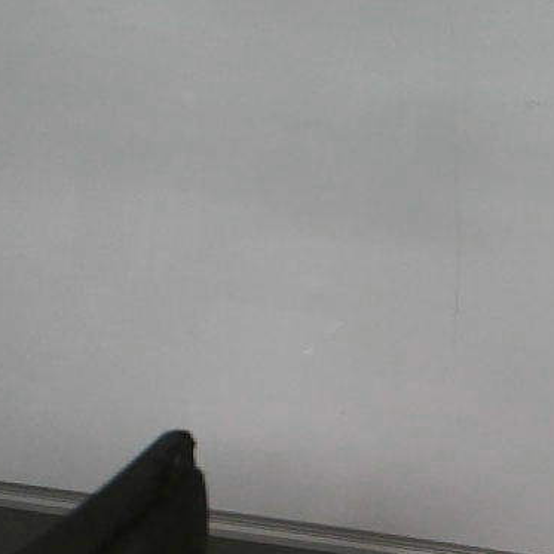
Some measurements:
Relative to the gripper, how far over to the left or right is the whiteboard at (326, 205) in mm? left 29
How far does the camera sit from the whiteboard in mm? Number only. 331
